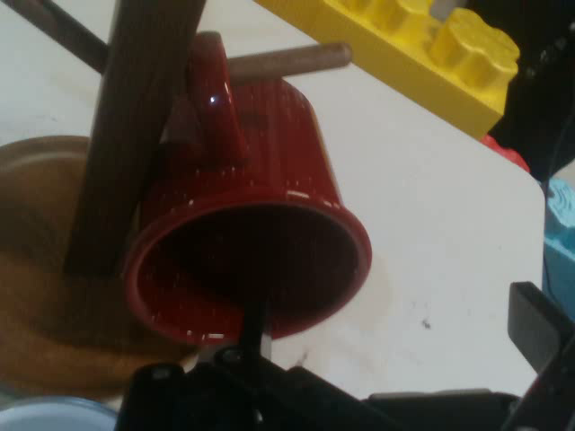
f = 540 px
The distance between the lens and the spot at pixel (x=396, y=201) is 42.0 centimetres.
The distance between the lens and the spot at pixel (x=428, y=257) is 39.5 centimetres.
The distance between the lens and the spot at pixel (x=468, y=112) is 78.9 centimetres.
